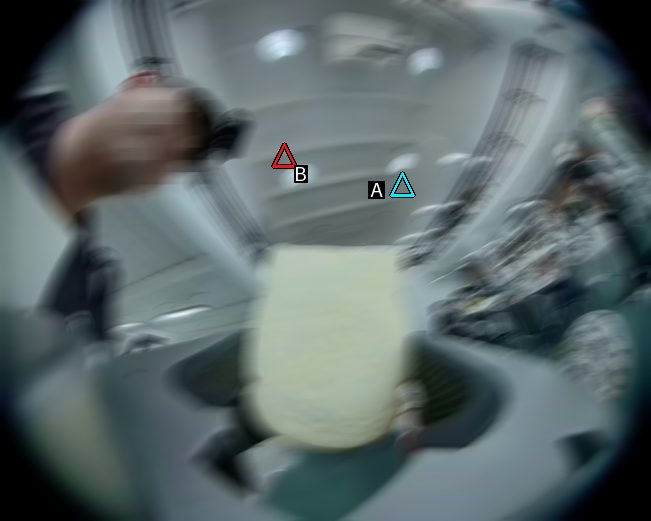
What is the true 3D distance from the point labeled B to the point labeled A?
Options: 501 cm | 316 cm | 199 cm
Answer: 501 cm
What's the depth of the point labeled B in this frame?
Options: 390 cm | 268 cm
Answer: 390 cm
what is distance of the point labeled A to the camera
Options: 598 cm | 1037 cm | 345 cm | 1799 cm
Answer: 598 cm
